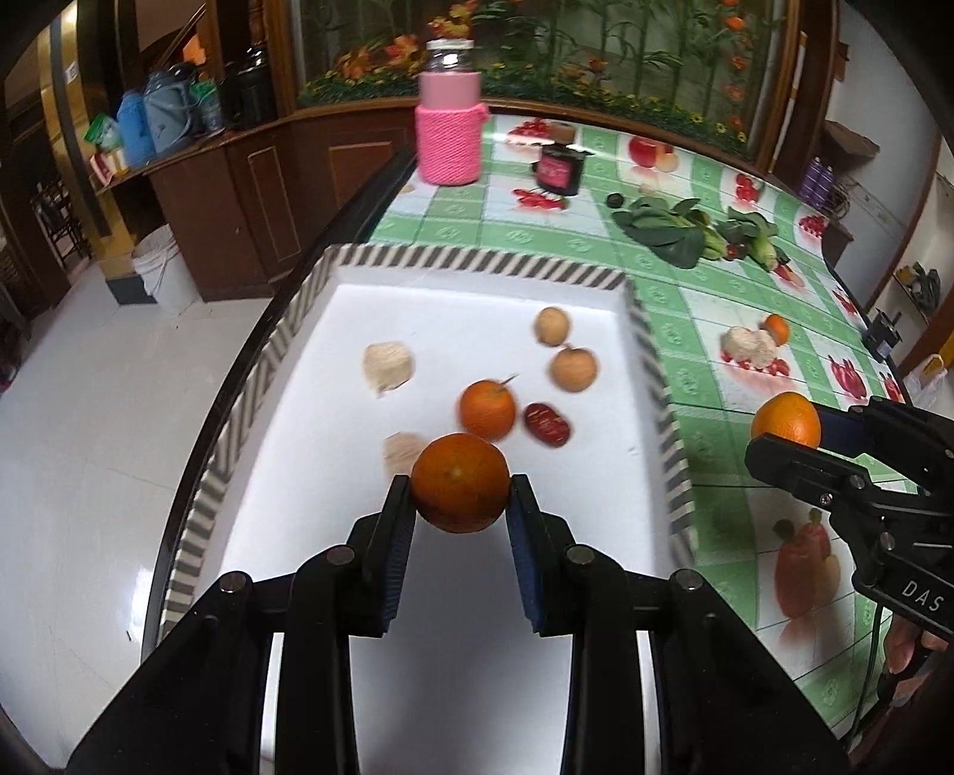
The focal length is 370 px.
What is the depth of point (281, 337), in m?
0.20
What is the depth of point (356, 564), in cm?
7.5
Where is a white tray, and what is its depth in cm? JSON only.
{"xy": [458, 690], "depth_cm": 12.1}
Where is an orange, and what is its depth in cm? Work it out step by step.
Location: (458, 477)
Edges: (460, 433), (460, 532)
Size in the image = 532 - 433 = 99 px
Physical size ~ 3.1 cm
Depth = focal length * physical size / size in the image = 370 * 3.1 / 99 = 11.6 cm
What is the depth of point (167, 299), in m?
1.29
